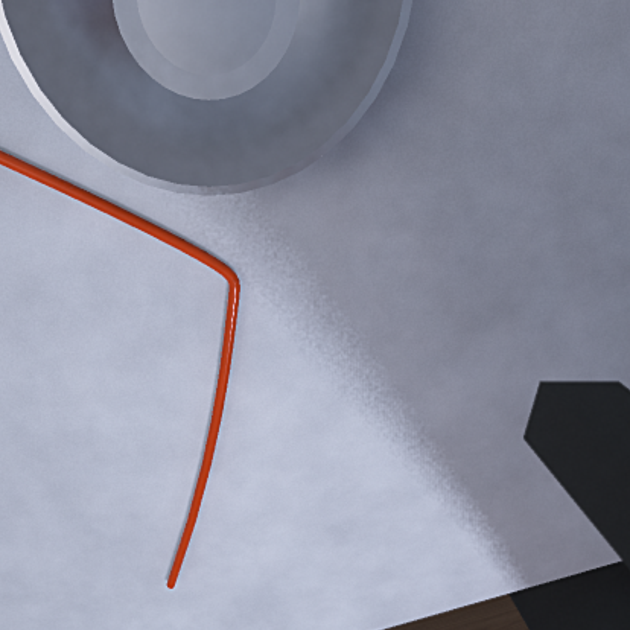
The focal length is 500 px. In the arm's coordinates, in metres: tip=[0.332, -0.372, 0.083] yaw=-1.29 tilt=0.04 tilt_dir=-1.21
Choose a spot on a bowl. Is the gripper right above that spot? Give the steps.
Bowl: at (203, 50)
Spot straight below the gripper: (222, 206)
Offset right in the image ≈ -0.007 m
Offset up in the image ≈ 0.059 m
Image right, in the arm's axes = (cos(yaw), sin(yaw)) = (cos(-1.29), sin(-1.29)) = (0.277, -0.961)
Image up, in the arm's axes = (-sin(yaw), cos(yaw)) = (0.961, 0.277)
Move = offset right × image right + offset up × image up = -0.007 × (0.277, -0.961) + 0.059 × (0.961, 0.277) = (0.055, 0.023) m
Goal = tip + move = (0.332, -0.372) + (0.055, 0.023) = (0.387, -0.349) m
Length of the move = √(0.055² + 0.023²) = 0.060 m
Lined up (within 0.02 m)? 0.060 ≥ 0.02, so no
